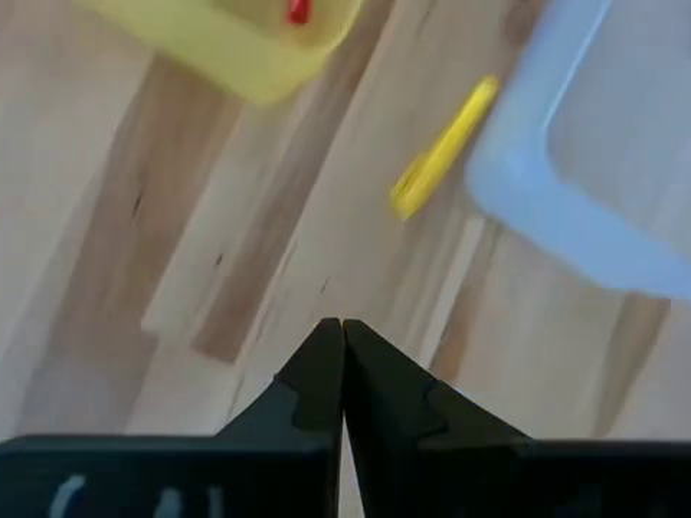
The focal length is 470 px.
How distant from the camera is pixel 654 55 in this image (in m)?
0.28

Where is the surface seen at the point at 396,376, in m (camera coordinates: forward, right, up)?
(0.077, 0.008, -0.019)

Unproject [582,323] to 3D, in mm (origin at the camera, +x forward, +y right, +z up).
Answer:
(257, 125, -34)

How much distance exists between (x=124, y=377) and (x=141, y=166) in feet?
0.30

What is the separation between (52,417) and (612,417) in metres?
0.28

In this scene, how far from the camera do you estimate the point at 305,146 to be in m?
0.21

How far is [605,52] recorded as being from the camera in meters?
0.27

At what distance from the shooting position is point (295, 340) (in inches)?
8.31

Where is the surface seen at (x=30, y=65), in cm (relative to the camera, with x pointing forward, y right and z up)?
(18.1, -13.0, 8.0)

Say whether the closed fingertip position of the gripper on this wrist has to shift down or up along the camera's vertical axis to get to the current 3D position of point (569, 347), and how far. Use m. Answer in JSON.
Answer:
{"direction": "down", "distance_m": 0.026}

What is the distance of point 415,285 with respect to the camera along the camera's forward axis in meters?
0.23

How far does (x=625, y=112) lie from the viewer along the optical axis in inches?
10.59

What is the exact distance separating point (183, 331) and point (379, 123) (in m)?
0.13

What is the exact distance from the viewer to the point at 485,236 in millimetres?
242

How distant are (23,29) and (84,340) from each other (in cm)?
13.1

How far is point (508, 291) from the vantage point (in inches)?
9.62

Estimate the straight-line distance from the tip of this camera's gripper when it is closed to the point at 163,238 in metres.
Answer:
0.12

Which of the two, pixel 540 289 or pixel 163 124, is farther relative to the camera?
pixel 540 289

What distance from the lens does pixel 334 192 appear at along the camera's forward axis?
0.718 feet

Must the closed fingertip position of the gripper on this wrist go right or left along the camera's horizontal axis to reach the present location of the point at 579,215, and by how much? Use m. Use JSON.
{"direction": "right", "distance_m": 0.090}

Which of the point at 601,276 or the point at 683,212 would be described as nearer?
the point at 601,276

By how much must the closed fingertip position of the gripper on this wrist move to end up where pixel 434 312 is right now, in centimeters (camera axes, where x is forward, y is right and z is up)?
(12.2, 4.2, -0.6)

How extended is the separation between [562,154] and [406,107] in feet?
0.29

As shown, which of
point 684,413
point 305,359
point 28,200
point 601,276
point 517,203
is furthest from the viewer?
point 684,413

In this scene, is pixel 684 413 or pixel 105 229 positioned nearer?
pixel 105 229

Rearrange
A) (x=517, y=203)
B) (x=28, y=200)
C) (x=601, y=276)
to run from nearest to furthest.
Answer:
(x=28, y=200) → (x=517, y=203) → (x=601, y=276)

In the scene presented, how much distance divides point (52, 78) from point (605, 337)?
0.30 metres
